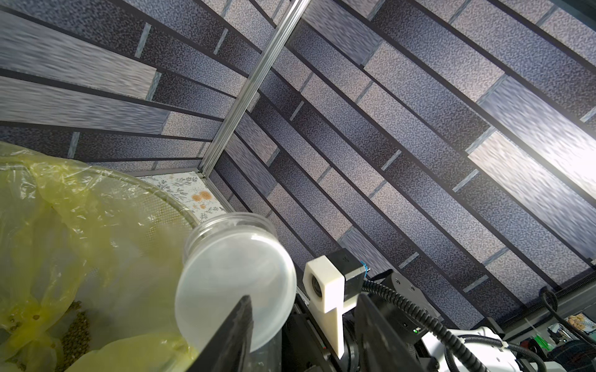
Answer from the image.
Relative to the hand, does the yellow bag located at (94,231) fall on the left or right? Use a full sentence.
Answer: The side of the gripper that the yellow bag located at (94,231) is on is the left.
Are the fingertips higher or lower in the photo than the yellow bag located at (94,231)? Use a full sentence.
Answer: The fingertips are lower in the photo.
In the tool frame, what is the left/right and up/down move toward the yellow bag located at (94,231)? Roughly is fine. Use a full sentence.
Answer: It's 24 centimeters left and 7 centimeters down in the gripper's frame.
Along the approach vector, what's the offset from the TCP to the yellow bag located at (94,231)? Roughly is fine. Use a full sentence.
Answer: Counting only the direction the gripper points, the yellow bag located at (94,231) is ahead of the jaw tips by 13 centimeters.
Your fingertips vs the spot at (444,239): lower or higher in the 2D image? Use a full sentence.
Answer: The fingertips are lower in the 2D image.
